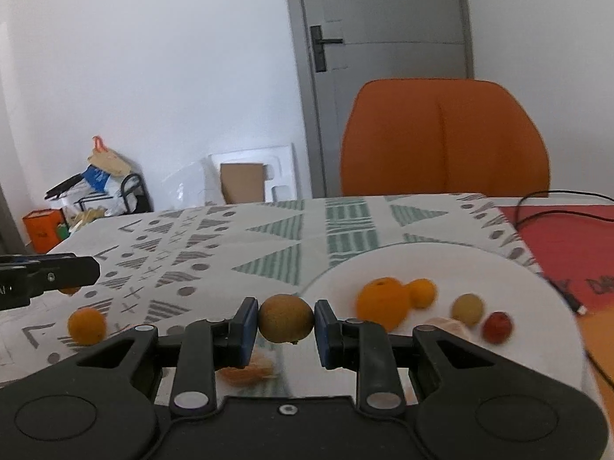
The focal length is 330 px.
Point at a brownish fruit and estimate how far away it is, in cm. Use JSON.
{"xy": [284, 318], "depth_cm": 12.5}
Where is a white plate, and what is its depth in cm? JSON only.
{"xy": [546, 342], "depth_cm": 16.1}
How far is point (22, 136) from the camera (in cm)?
182.6
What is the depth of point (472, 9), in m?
1.128
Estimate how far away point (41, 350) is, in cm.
24.6
